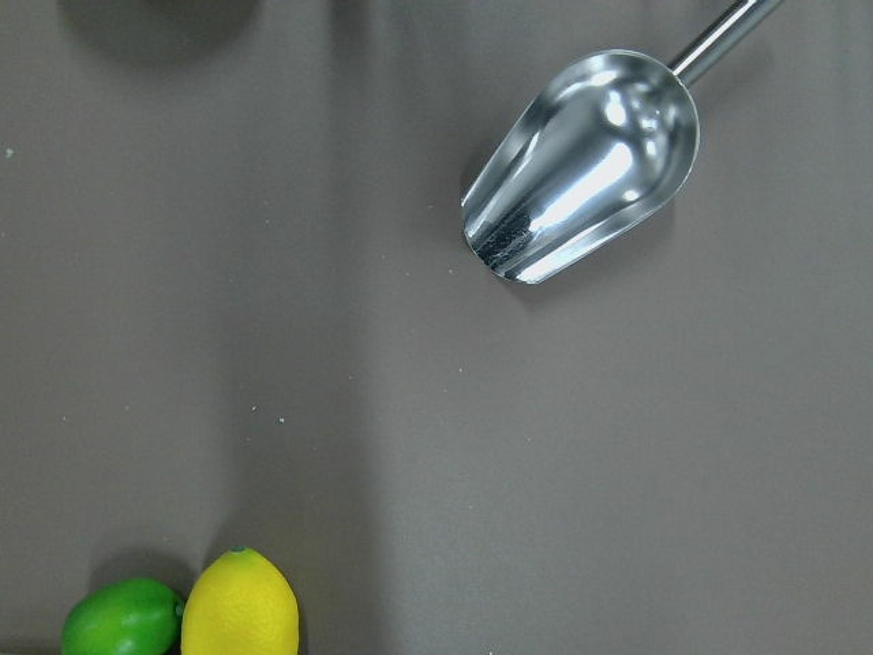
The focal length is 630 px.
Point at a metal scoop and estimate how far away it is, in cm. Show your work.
Position in the image: (602, 149)
Edge pixels: (569, 68), (682, 181)
Apparent span = sqrt((682 - 569)^2 + (181 - 68)^2) = 160 px
Real span: about 9.1 cm
Depth = focal length * real span / apparent span = 630 * 9.1 / 160 = 35.8 cm
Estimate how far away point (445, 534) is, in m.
0.40
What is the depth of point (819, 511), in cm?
39.3
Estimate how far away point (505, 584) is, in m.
0.40
